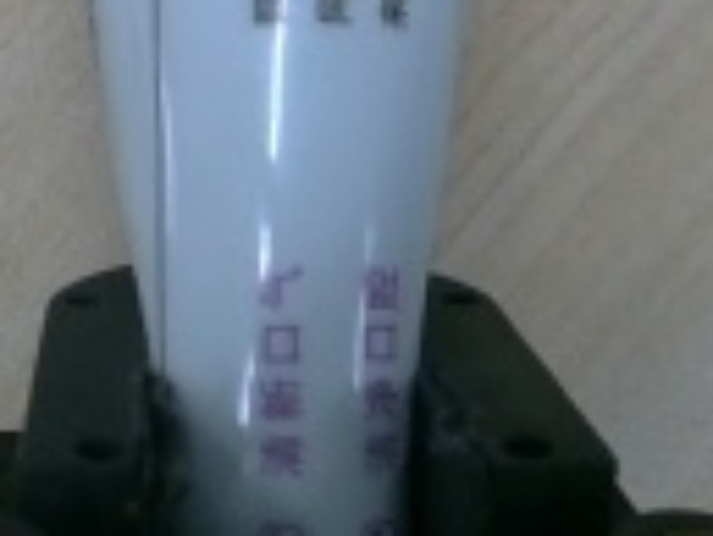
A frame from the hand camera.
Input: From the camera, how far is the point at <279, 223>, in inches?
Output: The depth is 3.2 in.
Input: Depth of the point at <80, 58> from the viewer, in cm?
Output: 11.0 cm, roughly.
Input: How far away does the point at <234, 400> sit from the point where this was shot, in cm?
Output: Around 8.2 cm.
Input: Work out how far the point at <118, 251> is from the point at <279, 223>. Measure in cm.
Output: approx 3.4 cm
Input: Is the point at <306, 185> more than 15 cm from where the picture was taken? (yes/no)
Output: no
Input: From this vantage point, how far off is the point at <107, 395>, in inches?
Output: Looks like 3.1 in.
